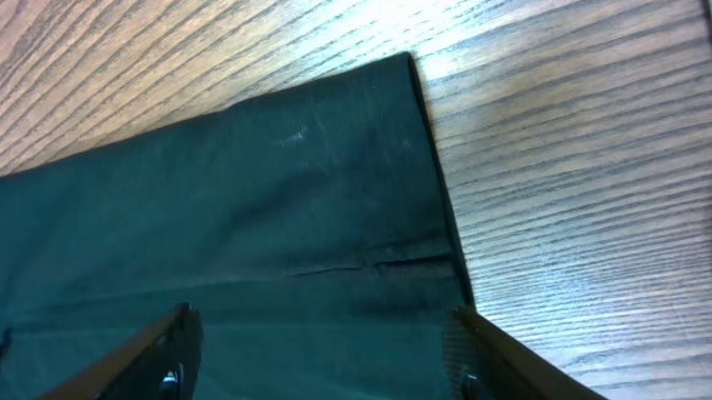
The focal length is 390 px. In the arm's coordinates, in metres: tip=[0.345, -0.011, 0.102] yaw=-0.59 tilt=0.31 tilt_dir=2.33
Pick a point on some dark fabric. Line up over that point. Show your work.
Dark fabric: at (263, 213)
Where the gripper would land: (386, 178)
Gap right in the image: about -0.068 m
Gap up in the image: about -0.030 m
Image right, in the arm's axes = (cos(yaw), sin(yaw)) = (cos(-0.59), sin(-0.59)) = (0.831, -0.556)
Image up, in the arm's axes = (-sin(yaw), cos(yaw)) = (0.556, 0.831)
Move = gap right * image right + gap up * image up = -0.068 * (0.831, -0.556) + (-0.030) * (0.556, 0.831) = (-0.073, 0.013) m
Goal = tip + move = (0.345, -0.011) + (-0.073, 0.013) = (0.272, 0.002) m
Distance to move = sqrt((-0.073)^2 + 0.013^2) = 0.074 m
Lined up to begin with (within 0.02 m)? 0.074 >= 0.02, so no
